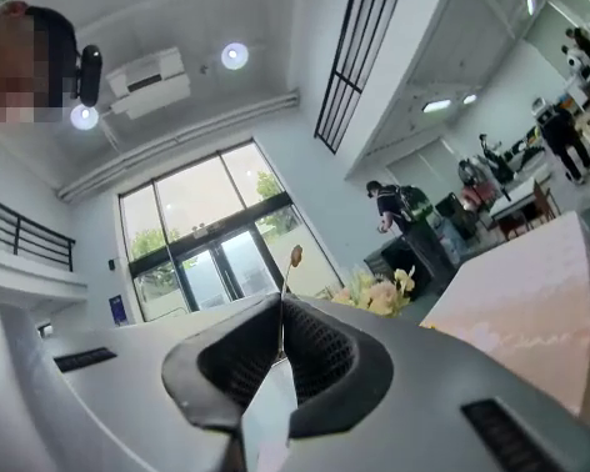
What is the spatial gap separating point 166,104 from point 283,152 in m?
2.606

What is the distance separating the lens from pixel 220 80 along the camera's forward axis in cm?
321.3

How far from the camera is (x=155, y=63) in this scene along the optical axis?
1830mm

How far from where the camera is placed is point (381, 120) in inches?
87.70

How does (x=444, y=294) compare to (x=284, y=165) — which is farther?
(x=284, y=165)

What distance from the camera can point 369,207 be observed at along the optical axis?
140.03 inches

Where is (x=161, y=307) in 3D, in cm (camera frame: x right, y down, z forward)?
(-227.5, 133.1, 283.3)

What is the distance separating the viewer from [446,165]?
14.085 feet

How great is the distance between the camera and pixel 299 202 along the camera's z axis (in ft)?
11.311

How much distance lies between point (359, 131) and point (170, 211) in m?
3.820

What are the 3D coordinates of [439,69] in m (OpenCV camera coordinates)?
(2.516, -2.662, 1.968)

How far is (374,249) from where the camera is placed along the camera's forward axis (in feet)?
10.932

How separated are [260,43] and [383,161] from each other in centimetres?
393.2

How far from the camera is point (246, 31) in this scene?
8.096 feet

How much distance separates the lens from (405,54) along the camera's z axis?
4.361ft

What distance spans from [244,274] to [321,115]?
3.397 m

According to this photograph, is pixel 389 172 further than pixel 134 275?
Yes

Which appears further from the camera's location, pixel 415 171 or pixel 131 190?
pixel 415 171

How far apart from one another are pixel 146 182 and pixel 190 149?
1.284m

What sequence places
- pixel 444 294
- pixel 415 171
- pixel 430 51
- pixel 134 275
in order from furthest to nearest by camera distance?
pixel 415 171 → pixel 134 275 → pixel 430 51 → pixel 444 294

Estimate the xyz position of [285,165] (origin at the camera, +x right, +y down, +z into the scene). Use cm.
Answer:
(-18.5, -142.5, 362.8)

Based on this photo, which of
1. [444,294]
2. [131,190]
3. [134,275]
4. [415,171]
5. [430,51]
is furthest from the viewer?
[415,171]

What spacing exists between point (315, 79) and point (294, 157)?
166.0 cm
